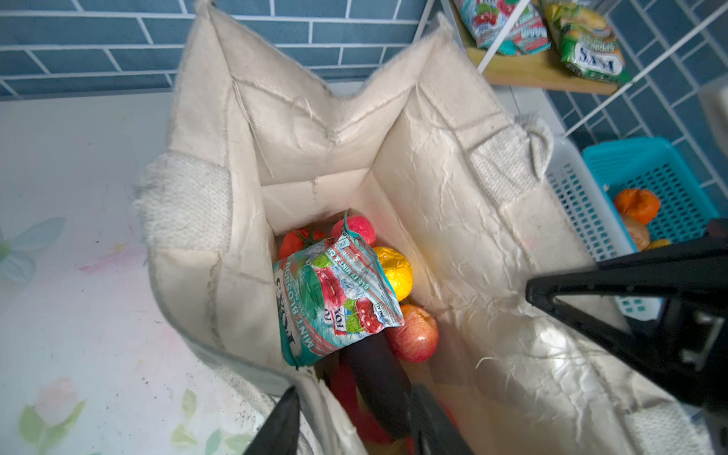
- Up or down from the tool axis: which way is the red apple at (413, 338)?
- down
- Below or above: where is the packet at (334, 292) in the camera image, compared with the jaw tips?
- above
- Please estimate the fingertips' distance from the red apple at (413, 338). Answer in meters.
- 0.179 meters
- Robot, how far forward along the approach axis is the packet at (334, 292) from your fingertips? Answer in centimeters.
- 11.5 centimeters
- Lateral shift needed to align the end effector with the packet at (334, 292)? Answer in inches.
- left: 0.6 inches
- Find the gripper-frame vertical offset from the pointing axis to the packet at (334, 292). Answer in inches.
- down: 1.6 inches
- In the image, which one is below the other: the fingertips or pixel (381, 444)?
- pixel (381, 444)
